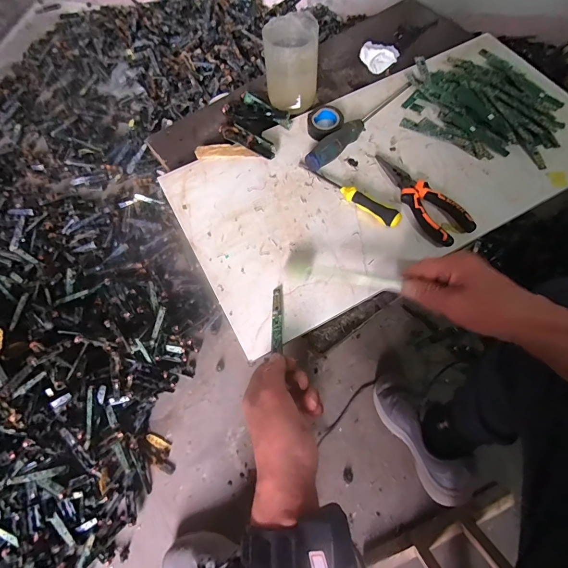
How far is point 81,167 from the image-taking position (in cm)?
101.0

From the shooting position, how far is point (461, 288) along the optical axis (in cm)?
32.4

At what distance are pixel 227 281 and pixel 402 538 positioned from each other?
61.7cm

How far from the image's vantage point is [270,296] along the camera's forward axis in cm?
41.2

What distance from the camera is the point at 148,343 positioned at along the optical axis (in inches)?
31.43

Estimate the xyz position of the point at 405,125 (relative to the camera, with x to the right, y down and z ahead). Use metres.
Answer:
(0.176, -0.230, 0.509)

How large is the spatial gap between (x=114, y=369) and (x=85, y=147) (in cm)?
69.7

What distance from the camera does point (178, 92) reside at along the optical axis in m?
1.113

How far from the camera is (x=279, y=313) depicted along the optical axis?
1.309 feet

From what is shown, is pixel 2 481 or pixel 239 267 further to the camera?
pixel 2 481

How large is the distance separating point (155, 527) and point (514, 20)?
1.596 metres

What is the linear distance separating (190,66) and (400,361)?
108.0 cm

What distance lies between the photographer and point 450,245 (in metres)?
0.422

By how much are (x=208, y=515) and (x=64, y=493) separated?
272 mm

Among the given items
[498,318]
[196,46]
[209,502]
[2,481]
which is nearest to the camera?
[498,318]

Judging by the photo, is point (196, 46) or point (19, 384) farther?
point (196, 46)

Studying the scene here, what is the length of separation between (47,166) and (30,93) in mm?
313

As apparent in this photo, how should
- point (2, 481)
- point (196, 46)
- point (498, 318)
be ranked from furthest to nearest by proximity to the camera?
point (196, 46), point (2, 481), point (498, 318)

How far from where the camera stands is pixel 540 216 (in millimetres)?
831

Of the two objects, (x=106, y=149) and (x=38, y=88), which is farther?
(x=38, y=88)

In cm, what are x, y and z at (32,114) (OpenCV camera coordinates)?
(-79.6, -53.8, 111.1)

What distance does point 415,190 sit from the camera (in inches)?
17.78

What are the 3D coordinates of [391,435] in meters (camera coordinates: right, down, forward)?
(0.226, 0.318, 0.736)
